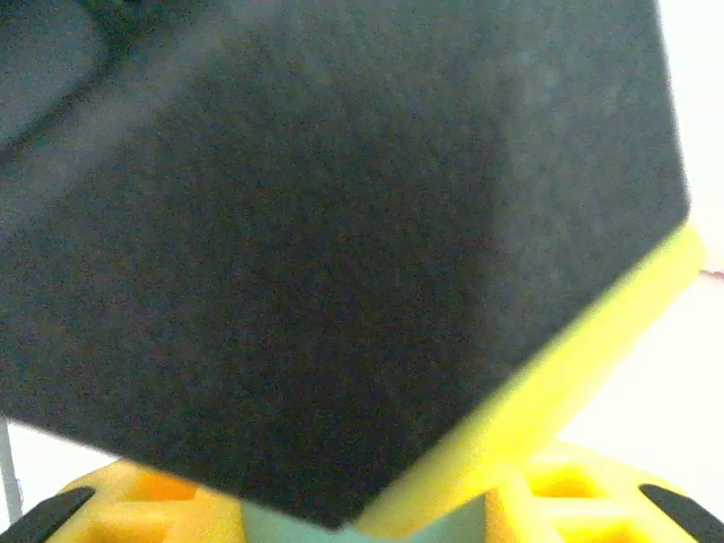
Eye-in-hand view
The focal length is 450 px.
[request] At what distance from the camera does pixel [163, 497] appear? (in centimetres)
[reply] 6.3 centimetres
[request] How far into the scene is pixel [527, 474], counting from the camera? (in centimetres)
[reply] 6.8 centimetres
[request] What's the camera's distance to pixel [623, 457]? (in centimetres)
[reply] 20.7 centimetres
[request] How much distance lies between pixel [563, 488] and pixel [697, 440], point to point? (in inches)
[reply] 7.9 inches
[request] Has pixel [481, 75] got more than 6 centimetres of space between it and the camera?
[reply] No
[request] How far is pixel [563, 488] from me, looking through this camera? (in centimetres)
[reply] 6.3 centimetres
